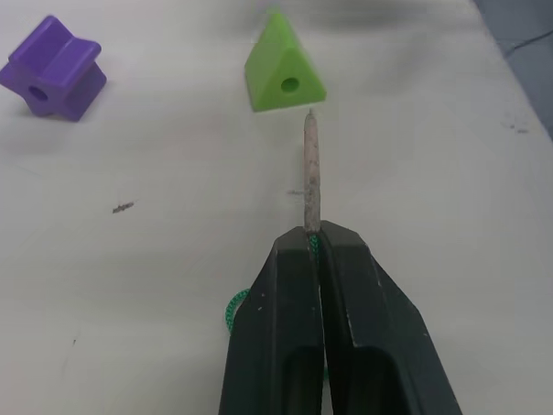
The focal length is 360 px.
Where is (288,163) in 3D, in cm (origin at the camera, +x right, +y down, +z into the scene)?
(0.5, -1.6, 13.3)

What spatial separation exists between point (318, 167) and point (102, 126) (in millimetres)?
99

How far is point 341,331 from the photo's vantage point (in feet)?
0.204

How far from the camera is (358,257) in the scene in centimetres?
7.3

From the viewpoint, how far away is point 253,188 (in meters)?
0.128

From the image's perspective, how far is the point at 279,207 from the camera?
0.122 m

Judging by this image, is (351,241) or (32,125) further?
(32,125)

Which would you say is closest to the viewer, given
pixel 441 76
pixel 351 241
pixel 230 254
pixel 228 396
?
pixel 228 396

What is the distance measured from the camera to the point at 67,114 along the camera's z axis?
0.148 metres

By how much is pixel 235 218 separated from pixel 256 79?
0.209ft

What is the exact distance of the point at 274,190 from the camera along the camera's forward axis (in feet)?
0.415

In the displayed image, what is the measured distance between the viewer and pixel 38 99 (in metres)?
0.145

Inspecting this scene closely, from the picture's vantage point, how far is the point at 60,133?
0.500 ft

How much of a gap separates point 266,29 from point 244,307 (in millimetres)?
124

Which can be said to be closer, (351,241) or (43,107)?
(351,241)

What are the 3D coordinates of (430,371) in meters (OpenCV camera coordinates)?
(0.024, 0.026, 0.057)
